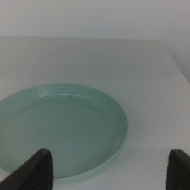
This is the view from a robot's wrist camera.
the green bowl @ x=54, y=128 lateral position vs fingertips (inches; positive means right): -2.6
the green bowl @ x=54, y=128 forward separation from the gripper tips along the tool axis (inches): 8.1
